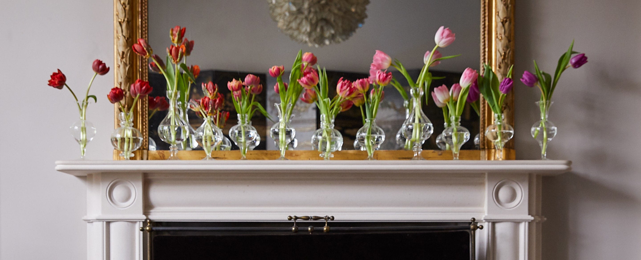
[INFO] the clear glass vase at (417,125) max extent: 0.7 ft.
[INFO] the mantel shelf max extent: 4.7 ft.
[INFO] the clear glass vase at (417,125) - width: 0.3 ft.
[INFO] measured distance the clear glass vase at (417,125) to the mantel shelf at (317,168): 1.1 ft.
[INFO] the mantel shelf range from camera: 4.5 ft.
